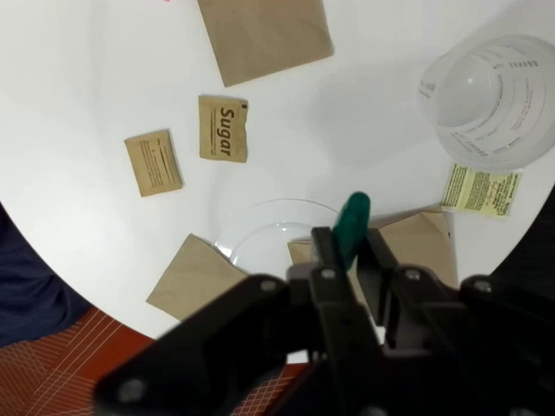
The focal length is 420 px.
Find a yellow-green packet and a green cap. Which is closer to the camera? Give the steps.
Yellow-green packet: pixel (481, 189), depth ≈ 41.7 cm
Green cap: pixel (355, 214), depth ≈ 16.2 cm
Compare the depths: 16.2 < 41.7
Closer to the camera: green cap
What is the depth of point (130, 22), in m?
0.397
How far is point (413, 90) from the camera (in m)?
0.397
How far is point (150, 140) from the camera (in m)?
0.431
